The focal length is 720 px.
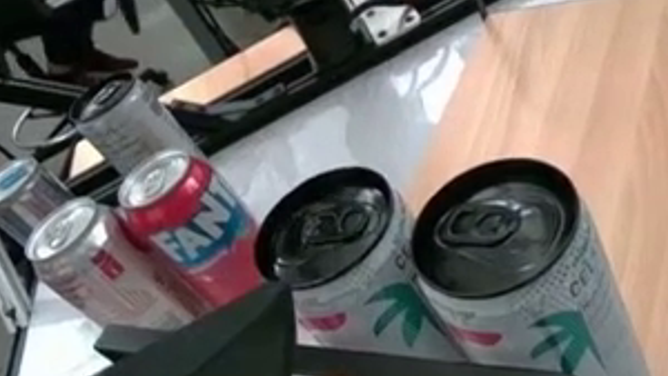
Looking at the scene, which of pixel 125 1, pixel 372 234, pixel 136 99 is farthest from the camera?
pixel 136 99

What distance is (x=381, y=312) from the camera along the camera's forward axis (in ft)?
0.78

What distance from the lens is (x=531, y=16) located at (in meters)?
0.57

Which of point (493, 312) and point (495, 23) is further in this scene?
point (495, 23)

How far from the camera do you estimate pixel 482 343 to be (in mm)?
210

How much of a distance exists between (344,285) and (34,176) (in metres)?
0.42

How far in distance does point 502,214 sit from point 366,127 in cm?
44.6

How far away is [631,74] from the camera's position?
46.4 centimetres

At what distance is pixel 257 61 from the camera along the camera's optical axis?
0.85 m

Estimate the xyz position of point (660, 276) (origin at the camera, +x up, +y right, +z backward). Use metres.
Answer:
(-0.046, 0.167, -0.346)

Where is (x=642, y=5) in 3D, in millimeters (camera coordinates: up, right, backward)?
(138, 231, -511)

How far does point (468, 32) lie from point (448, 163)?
242mm

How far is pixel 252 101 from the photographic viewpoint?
29.50 inches

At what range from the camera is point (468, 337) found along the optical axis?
0.21 meters

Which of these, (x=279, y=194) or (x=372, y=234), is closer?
(x=372, y=234)

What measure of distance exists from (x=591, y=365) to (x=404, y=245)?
7.2 cm

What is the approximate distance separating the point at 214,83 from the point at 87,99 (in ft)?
0.88

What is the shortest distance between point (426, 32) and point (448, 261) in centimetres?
53.1

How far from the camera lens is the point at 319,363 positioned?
238 millimetres

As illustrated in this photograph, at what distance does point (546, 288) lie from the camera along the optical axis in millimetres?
195

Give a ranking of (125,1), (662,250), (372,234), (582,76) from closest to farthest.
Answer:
1. (372,234)
2. (662,250)
3. (125,1)
4. (582,76)

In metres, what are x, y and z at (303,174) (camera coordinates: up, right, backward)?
(0.012, -0.024, -0.653)

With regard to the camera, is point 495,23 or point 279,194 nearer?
point 495,23
